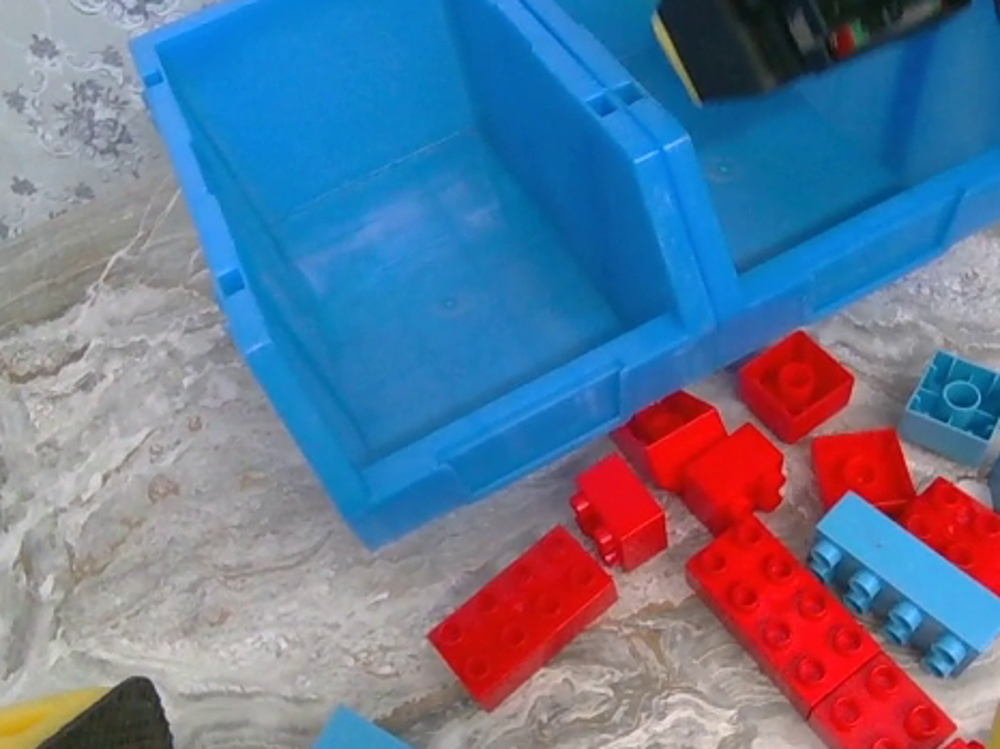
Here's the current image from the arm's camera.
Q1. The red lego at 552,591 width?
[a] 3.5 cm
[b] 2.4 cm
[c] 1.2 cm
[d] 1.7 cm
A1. [a]

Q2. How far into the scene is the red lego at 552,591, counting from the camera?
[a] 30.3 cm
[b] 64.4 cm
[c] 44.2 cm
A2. [a]

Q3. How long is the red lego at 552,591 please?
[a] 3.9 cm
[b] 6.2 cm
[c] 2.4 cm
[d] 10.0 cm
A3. [b]

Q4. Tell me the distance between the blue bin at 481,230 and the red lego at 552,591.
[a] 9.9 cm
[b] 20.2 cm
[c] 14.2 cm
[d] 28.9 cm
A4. [b]

